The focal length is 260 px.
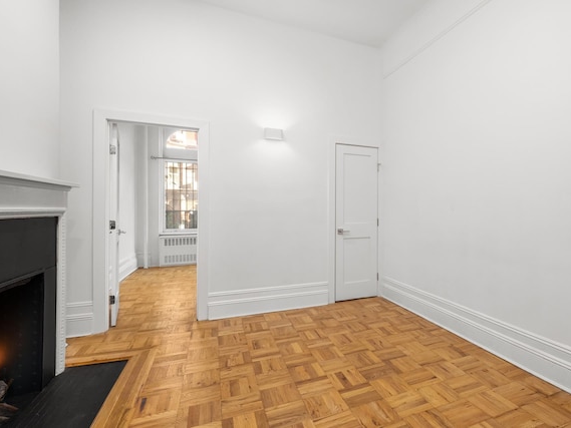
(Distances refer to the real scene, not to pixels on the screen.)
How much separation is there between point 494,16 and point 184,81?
2.85 metres

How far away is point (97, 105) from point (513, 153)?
3.61 meters

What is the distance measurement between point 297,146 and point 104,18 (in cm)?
220

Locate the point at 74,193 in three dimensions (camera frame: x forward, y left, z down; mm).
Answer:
(2408, 1930, -184)

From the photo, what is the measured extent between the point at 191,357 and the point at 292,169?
82.9 inches

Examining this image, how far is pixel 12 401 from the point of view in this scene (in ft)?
5.08

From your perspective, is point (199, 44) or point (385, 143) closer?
point (199, 44)

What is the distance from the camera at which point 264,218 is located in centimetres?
298

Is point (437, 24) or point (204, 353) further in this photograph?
point (437, 24)

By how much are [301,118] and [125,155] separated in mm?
3177

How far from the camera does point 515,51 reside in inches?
80.4

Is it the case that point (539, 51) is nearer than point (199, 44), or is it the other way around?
point (539, 51)

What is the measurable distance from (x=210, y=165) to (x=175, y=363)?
1.82m

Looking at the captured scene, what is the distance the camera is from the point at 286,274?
3059 millimetres

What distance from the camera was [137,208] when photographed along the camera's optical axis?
498cm

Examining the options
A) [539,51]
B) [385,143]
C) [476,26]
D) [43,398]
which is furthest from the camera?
[385,143]

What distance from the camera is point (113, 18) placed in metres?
2.48

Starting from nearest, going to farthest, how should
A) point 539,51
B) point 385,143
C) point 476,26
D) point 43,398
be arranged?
point 43,398 < point 539,51 < point 476,26 < point 385,143

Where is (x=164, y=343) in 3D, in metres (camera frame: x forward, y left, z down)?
(2.27, 1.05, 1.12)

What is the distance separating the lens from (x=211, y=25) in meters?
2.77

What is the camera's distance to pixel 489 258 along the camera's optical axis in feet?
7.34

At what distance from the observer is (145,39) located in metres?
2.57

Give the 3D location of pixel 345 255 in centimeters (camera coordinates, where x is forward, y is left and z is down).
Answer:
(333, -77, 52)
